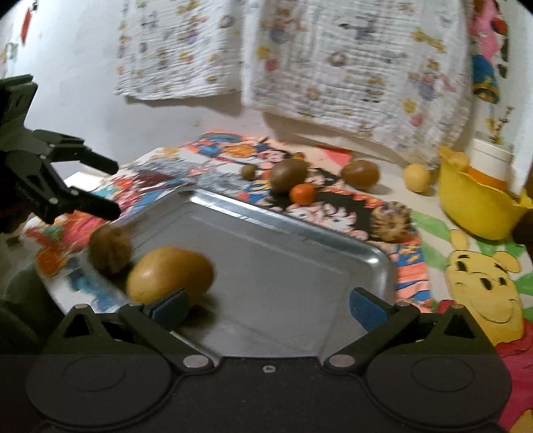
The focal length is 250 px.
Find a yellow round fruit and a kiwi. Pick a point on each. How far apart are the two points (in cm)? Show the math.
Yellow round fruit: at (417, 176), depth: about 41.1 cm
Kiwi: at (287, 173), depth: about 35.1 cm
Difference across the image: about 25.8 cm
Depth difference = 41.1 - 35.1 = 6.0 cm
Distance = sqrt(difference across the image^2 + depth difference^2) = sqrt(25.8^2 + 6.0^2) = 26.5 cm
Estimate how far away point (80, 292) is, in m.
0.19
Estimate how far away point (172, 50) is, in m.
0.50
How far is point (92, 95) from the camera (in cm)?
72.1
